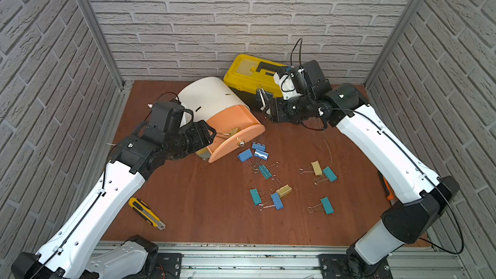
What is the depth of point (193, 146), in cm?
63.8
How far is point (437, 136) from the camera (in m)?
0.848
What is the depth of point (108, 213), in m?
0.434
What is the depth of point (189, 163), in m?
0.971
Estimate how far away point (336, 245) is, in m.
0.808
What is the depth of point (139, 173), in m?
0.469
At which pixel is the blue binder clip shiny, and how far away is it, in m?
(262, 154), 0.975 m
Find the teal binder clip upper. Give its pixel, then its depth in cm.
(264, 171), 94.0 cm
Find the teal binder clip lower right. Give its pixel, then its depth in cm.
(324, 205), 87.1 cm
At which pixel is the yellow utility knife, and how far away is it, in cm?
(144, 211), 84.5 cm
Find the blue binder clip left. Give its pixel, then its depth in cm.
(247, 154), 98.4 cm
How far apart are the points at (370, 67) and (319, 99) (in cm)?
83.5
